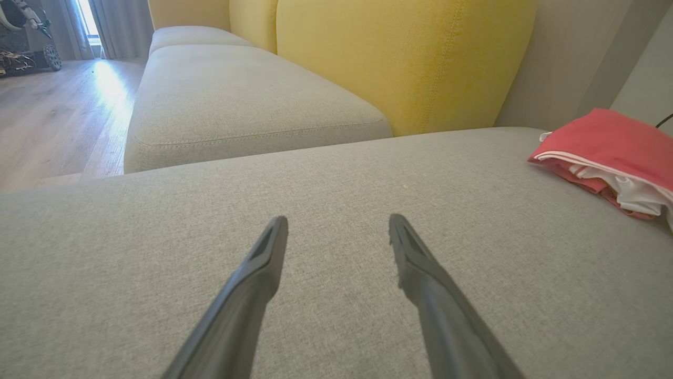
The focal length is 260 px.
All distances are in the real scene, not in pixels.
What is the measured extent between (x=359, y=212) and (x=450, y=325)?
164mm

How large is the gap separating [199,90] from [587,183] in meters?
0.699

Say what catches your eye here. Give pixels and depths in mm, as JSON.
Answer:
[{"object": "garment", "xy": [604, 137], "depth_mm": 299}, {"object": "yellow backrest", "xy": [399, 58], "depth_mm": 618}]

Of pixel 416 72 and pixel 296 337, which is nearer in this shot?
pixel 296 337

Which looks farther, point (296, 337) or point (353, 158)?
point (353, 158)

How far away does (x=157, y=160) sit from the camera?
16.29 inches

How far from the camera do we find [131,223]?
7.81 inches

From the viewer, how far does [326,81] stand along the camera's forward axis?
776 mm

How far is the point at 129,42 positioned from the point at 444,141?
3.612 metres

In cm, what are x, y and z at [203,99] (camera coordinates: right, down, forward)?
(-27.2, -20.6, 51.9)

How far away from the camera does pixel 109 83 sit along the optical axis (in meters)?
1.866

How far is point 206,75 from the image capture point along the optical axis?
0.677 metres

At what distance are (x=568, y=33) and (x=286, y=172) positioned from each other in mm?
739

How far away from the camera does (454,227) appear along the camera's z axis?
0.716 feet

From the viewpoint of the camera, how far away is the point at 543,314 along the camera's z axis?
16.0cm

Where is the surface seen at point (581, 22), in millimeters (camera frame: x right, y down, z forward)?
(545, -396, 533)

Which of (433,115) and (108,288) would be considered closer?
(108,288)

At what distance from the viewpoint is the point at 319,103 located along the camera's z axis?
0.581m
